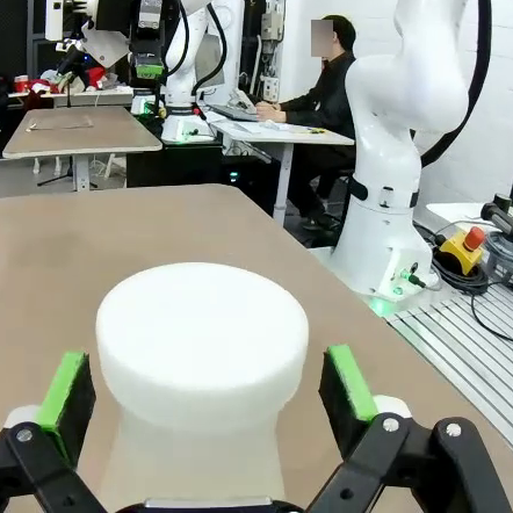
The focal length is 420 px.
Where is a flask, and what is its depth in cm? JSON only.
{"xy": [201, 387], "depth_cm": 7.8}
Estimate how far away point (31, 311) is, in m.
0.377
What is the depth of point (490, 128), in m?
2.224
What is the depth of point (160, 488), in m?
0.096
